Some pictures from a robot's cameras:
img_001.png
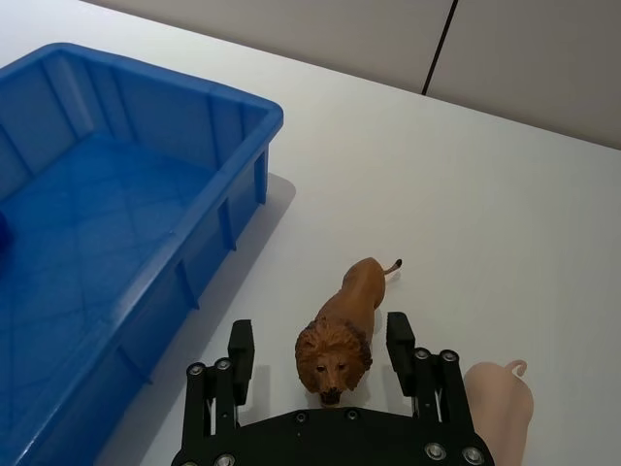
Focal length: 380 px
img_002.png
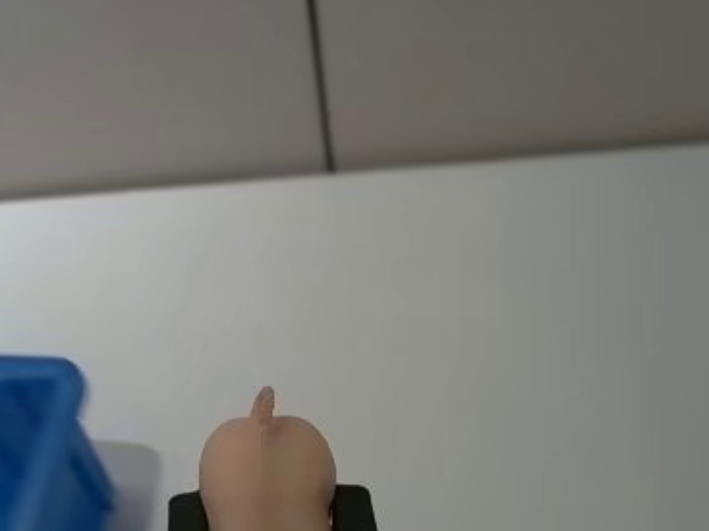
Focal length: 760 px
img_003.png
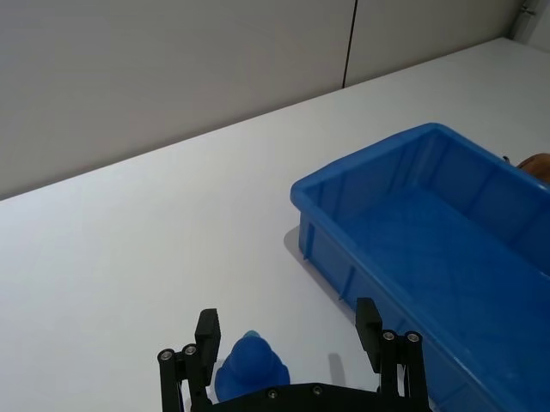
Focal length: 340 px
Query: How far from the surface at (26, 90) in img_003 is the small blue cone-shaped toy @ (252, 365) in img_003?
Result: 29.1 cm
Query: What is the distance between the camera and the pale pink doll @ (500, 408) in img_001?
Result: 16.0 cm
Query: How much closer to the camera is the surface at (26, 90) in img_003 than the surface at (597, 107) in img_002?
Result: 15.0 cm
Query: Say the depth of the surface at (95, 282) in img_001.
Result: 23.2 cm
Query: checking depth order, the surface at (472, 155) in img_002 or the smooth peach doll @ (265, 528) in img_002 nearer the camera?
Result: the smooth peach doll @ (265, 528) in img_002
